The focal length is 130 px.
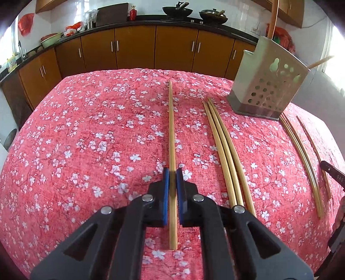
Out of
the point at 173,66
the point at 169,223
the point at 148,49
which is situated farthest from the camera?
the point at 173,66

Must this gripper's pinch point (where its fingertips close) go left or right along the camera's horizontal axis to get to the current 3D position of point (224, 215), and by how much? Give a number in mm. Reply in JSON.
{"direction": "right", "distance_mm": 33}

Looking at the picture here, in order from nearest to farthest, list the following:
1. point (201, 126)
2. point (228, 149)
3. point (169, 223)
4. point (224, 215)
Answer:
point (224, 215), point (169, 223), point (228, 149), point (201, 126)

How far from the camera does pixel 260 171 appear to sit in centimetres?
14.0

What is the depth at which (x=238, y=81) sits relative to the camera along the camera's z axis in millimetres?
191

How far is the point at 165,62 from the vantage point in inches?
44.19

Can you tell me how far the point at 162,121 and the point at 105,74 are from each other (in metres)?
0.210

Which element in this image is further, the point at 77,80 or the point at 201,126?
the point at 77,80

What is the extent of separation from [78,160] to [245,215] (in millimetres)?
164

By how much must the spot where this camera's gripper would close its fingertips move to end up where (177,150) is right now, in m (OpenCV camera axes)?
(0.006, -0.024, 0.018)

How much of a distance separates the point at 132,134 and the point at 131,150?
2.3cm

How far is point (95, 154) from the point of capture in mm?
132

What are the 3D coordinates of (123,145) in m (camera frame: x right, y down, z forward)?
(-0.055, 0.006, 0.144)

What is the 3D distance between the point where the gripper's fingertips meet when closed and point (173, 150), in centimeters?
2.7

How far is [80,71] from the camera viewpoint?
3.391 ft

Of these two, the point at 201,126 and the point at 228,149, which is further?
the point at 201,126

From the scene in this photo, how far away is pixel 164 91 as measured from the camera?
22.2 centimetres

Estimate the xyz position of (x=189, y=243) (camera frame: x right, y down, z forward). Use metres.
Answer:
(0.015, 0.088, 0.088)

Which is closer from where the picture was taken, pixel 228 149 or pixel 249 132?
pixel 228 149

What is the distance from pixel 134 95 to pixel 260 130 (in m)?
0.224

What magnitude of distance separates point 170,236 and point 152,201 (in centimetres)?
4.7

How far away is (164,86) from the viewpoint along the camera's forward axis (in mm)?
236

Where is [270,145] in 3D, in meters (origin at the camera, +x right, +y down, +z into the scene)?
(0.158, 0.007, 0.170)

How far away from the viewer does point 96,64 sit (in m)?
1.019

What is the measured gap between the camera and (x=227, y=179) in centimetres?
12.7

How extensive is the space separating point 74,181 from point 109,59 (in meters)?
1.332

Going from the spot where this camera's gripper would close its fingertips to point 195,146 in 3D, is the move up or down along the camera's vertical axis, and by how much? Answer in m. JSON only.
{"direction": "up", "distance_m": 0.028}
